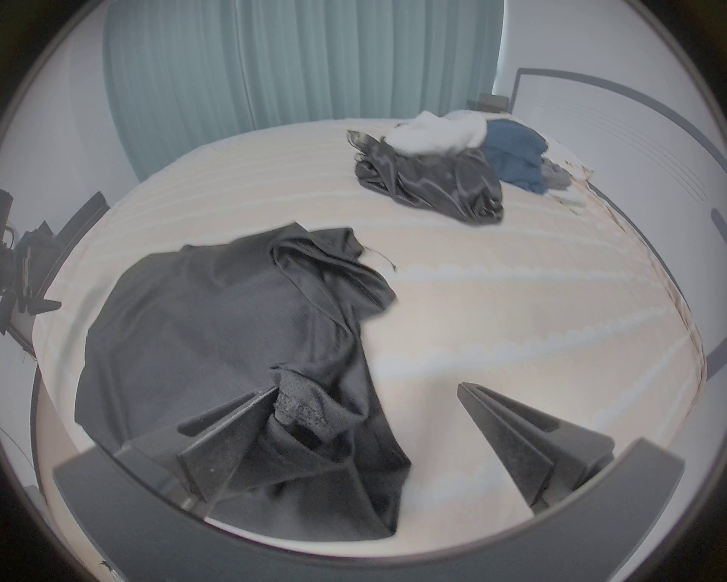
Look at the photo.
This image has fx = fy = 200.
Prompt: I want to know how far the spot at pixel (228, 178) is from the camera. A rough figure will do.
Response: It's 34 cm away.

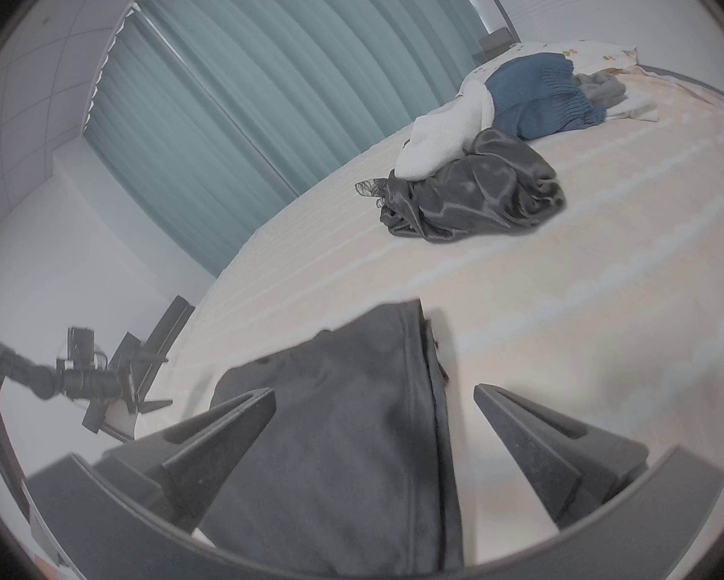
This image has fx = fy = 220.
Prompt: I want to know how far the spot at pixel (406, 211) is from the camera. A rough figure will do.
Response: It's 24 cm away.

